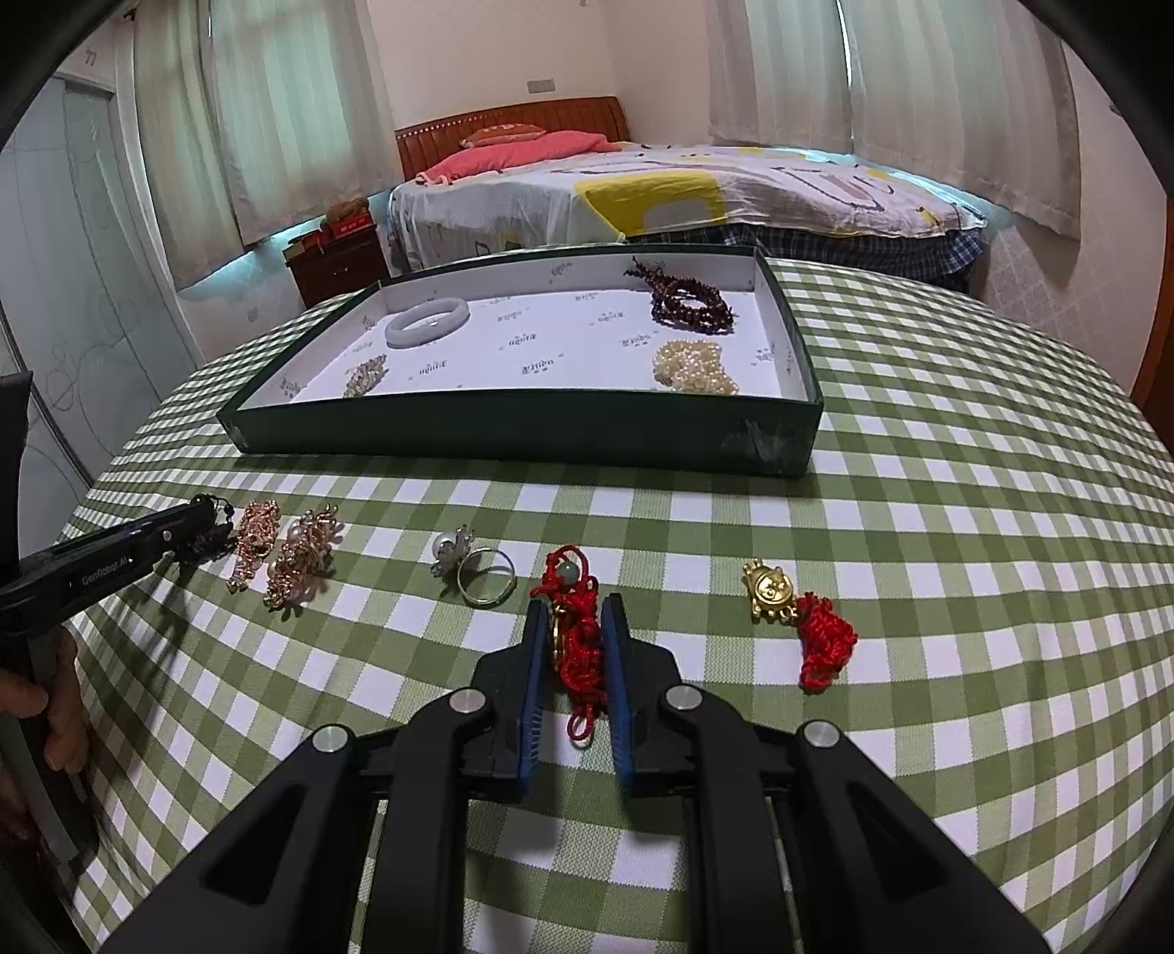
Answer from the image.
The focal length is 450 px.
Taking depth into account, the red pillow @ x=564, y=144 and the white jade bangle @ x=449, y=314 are 2.028m apart.
